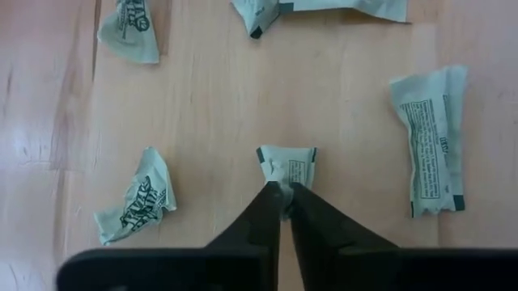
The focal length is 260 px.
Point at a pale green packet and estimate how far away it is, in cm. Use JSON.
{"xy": [426, 94], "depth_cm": 11.1}
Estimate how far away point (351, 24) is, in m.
0.123
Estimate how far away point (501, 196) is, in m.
0.108
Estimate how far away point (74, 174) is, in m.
0.141
